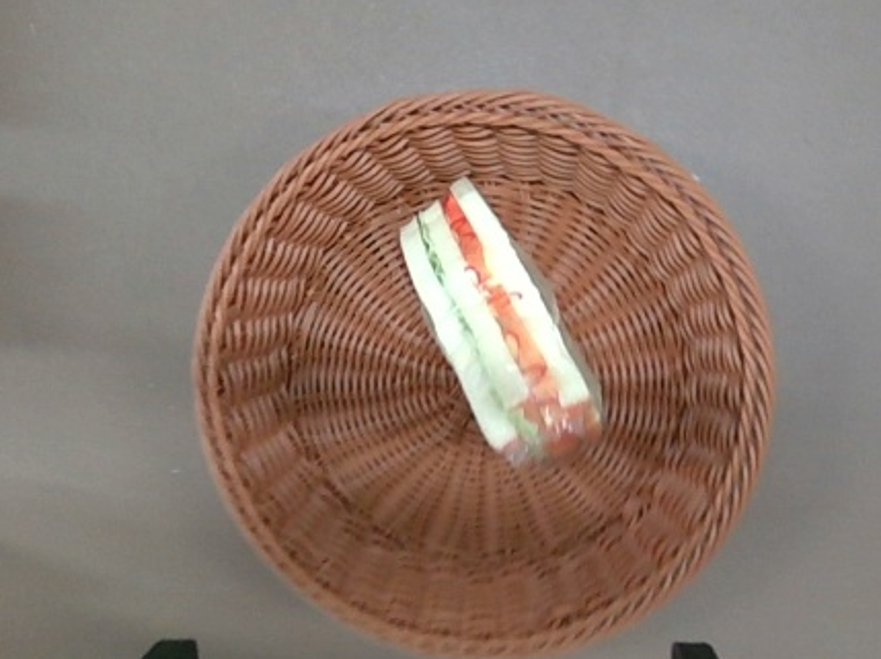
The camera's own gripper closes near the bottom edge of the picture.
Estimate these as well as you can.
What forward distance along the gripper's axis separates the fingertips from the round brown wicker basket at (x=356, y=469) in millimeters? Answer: 291
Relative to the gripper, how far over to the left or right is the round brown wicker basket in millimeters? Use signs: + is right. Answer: -69
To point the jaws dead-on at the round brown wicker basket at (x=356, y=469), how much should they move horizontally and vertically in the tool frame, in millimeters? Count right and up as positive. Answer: [-69, -36]
